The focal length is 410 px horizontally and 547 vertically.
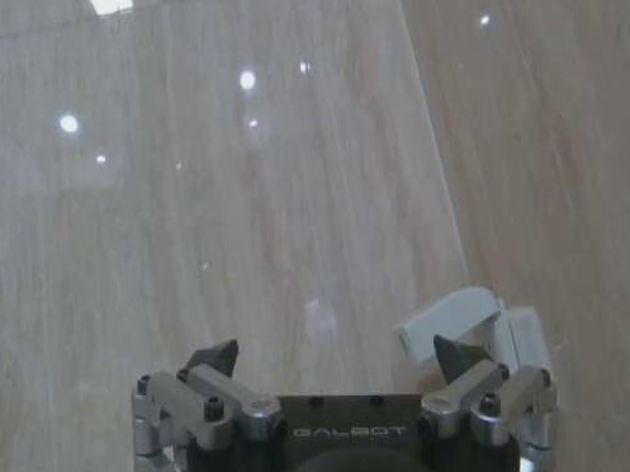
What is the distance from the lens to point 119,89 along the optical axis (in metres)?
0.663

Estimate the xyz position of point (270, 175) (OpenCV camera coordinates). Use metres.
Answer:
(-0.070, -0.071, 0.642)

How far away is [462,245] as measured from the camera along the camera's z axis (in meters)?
0.617

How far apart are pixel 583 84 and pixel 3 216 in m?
0.761

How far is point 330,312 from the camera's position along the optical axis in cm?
59.7

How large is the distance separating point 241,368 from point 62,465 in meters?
0.251

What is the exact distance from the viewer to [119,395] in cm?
57.0

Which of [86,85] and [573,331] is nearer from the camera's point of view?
[573,331]

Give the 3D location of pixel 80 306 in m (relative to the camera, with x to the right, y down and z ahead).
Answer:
(-0.339, 0.076, 0.594)

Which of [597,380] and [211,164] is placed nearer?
[597,380]

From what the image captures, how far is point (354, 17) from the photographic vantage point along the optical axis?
0.704 m

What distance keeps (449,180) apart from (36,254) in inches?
24.74

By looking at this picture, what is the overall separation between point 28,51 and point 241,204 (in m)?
0.407

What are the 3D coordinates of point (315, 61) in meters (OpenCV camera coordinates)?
(-0.001, -0.220, 0.684)

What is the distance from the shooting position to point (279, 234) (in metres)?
0.622

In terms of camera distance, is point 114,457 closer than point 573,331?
No

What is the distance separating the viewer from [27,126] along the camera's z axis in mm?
644

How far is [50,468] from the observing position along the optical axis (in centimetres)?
55.0

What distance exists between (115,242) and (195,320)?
152mm

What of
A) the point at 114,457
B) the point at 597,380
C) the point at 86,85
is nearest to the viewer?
the point at 597,380

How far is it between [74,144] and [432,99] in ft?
1.871

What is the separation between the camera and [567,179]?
41.1 cm

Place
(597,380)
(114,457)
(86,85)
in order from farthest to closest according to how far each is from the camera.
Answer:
(86,85) → (114,457) → (597,380)
